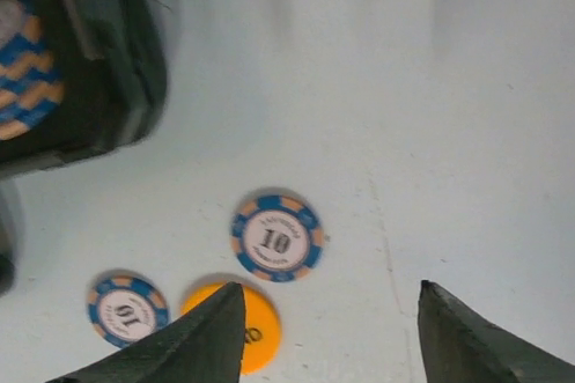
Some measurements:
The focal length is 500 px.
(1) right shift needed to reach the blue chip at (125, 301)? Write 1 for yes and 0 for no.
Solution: 0
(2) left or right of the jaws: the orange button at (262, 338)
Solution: Left.
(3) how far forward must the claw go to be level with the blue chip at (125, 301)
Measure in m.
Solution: 0.042 m.
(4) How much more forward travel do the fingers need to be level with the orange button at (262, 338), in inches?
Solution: 1.1 in.
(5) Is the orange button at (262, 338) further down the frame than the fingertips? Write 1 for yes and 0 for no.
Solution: 1.
